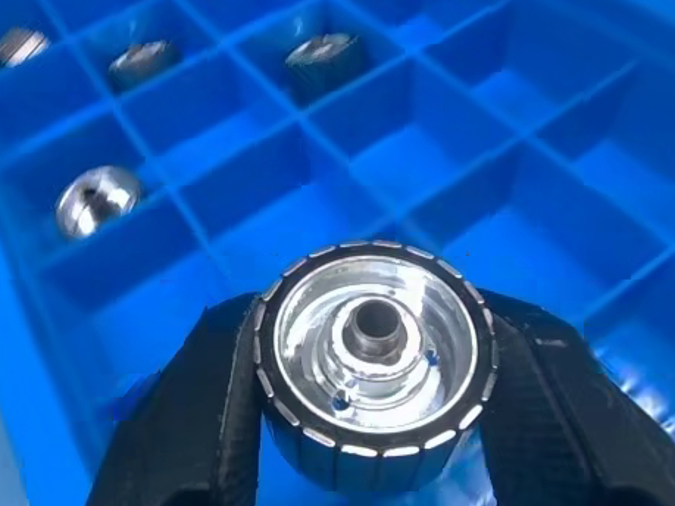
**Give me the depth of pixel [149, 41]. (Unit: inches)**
10.4

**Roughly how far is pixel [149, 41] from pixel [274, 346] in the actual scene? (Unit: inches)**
8.8

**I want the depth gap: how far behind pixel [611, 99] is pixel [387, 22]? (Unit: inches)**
2.7

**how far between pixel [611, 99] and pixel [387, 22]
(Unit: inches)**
4.4

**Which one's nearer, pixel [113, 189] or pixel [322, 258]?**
pixel [322, 258]

